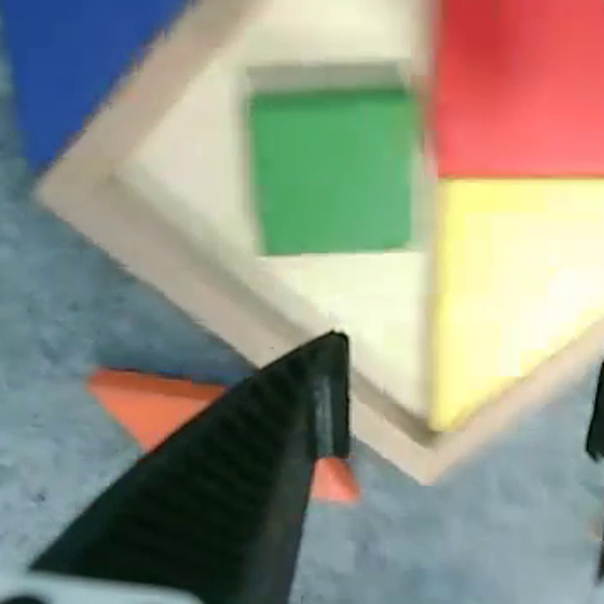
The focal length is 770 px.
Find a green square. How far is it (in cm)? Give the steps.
Position in the image: (332, 153)
Endpoints: (331, 89), (337, 251)
Size in pixels = √((337 − 331)² + (251 − 89)²) = 162 px
Physical size ≈ 3.7 cm
Distance = focal length × physical size ÷ size in pixels = 770 × 3.7 ÷ 162 = 17.6 cm
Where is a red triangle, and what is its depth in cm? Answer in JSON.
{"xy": [551, 88], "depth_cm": 15.6}
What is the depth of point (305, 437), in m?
0.108
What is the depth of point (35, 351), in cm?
19.6
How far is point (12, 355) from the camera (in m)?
0.197
